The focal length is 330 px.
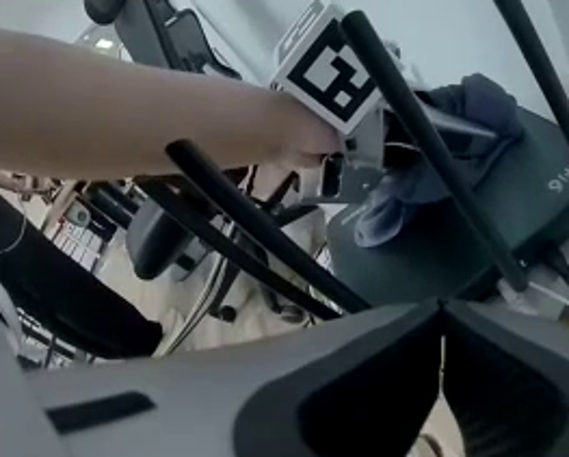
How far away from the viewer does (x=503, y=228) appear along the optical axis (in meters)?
0.207

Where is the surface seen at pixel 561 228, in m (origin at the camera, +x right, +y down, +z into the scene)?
(0.192, 0.011, 0.181)

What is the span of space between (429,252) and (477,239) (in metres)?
0.042

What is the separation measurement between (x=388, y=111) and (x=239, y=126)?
0.346 feet

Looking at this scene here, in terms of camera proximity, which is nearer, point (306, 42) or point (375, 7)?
point (306, 42)

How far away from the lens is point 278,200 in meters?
1.392

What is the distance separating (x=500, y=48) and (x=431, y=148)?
268 mm

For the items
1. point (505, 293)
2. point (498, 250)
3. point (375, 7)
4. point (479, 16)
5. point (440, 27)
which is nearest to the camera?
point (498, 250)

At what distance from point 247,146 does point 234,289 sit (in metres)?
1.267

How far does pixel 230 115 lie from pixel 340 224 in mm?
170

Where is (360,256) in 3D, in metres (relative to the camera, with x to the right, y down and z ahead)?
(0.067, 0.027, 0.308)

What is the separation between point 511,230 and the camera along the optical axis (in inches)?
7.86

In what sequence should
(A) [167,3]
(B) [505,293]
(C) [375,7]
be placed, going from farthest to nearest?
1. (A) [167,3]
2. (C) [375,7]
3. (B) [505,293]

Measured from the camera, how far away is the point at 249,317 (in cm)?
132.7

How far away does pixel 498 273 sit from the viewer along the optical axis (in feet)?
0.656

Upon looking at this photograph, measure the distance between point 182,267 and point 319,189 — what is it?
1760 mm

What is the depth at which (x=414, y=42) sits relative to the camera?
1.333 feet

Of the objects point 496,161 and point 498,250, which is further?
point 496,161

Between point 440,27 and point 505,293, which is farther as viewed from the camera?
point 440,27

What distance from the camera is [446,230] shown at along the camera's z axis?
24.8 cm

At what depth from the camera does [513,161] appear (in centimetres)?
22.8

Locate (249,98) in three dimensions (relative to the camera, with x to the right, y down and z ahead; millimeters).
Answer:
(-28, -87, 229)

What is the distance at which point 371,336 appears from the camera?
8.7cm
